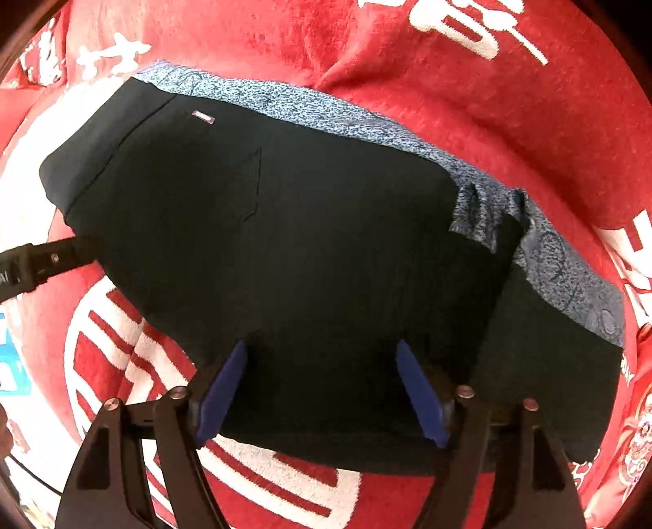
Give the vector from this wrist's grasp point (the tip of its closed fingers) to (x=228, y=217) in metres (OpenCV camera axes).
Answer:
(-0.054, -0.070, 0.007)

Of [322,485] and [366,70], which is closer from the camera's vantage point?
[322,485]

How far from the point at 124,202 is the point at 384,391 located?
205 millimetres

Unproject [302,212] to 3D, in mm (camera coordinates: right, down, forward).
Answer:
(-9, -35, 134)

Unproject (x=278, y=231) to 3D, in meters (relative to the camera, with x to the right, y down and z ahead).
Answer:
(-0.022, -0.024, 0.133)

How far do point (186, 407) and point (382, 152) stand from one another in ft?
0.515

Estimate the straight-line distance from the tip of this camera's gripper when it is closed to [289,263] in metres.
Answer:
0.046

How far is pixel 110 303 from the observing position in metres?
0.130

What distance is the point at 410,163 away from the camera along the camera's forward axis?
5.12 inches

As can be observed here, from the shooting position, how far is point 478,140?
16.9cm

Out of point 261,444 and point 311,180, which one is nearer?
point 261,444

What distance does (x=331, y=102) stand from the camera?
138 mm

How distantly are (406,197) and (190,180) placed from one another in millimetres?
132

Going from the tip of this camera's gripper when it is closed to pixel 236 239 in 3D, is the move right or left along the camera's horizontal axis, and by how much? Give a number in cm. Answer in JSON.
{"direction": "left", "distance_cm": 4.7}

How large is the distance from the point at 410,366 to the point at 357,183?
9.8cm

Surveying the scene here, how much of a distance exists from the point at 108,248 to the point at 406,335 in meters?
0.198

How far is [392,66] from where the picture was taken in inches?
5.55

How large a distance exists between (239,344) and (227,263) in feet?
0.156

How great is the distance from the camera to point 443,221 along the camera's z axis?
0.121 meters

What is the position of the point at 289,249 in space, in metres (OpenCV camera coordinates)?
(-0.016, -0.014, 0.131)

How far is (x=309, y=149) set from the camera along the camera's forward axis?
139mm

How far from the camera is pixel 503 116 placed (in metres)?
0.140

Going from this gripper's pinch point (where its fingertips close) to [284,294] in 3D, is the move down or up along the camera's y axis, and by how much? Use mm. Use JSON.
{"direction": "up", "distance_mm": 27}

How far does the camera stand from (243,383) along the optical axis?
11.3 centimetres
